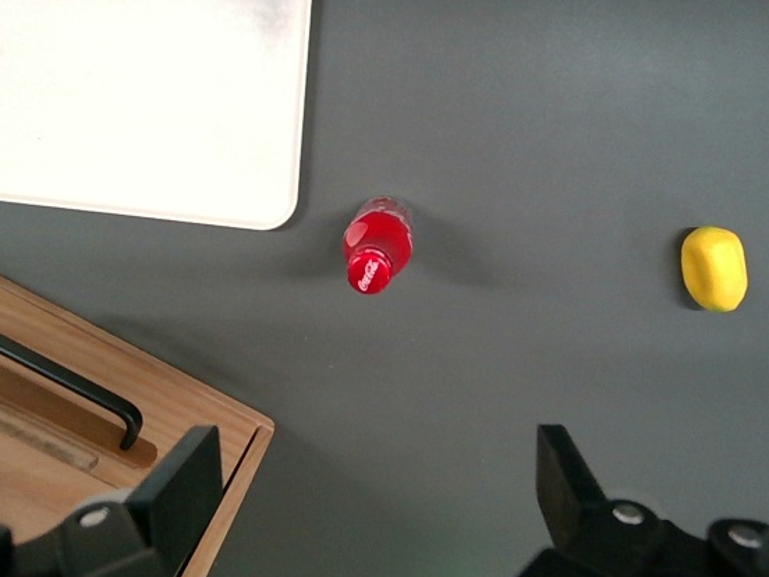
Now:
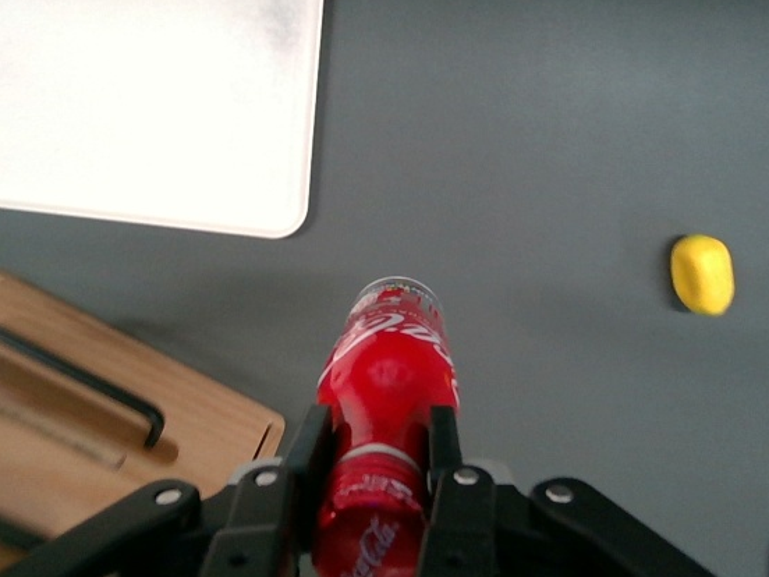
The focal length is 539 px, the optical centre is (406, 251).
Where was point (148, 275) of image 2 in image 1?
[132, 270]
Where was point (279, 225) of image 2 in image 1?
[268, 216]
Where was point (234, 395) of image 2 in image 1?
[222, 396]
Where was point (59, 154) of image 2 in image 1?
[40, 143]
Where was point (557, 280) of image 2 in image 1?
[561, 275]
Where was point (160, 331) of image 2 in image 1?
[145, 328]
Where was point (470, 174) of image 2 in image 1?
[467, 163]
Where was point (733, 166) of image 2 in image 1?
[745, 154]
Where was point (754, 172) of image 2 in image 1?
[767, 160]
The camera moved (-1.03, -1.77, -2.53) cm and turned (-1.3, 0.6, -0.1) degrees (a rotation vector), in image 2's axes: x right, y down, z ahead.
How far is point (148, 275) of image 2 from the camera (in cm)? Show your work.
In image 1: (132, 270)
Lens distortion: small
Corrected for the turn = (132, 270) rotated by (1.3, -0.6, 0.1) degrees = (125, 257)
Parallax in x = 125 - 148 = -23 px
Pixels from centre = 125 - 406 = -281 px
Depth = (focal length * move right - pixels from centre * move ahead) / parallax = (539 * (-1.03) - (-281) * (-2.53)) / (-23) = (-555.17 - 710.93) / (-23) = -1266.1 / (-23) = 55.0 cm
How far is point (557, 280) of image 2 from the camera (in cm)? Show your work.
In image 1: (561, 275)
Lens distortion: small
Corrected for the turn = (561, 275) rotated by (1.3, -0.6, 0.1) degrees = (555, 263)
Parallax in y = 263 - 280 = -17 px
Pixels from centre = 263 - 251 = 12 px
Depth = (focal length * move down - pixels from centre * move ahead) / parallax = (539 * (-1.77) - 12 * (-2.53)) / (-17) = (-954.03 - (-30.36)) / (-17) = -923.67 / (-17) = 54.3 cm
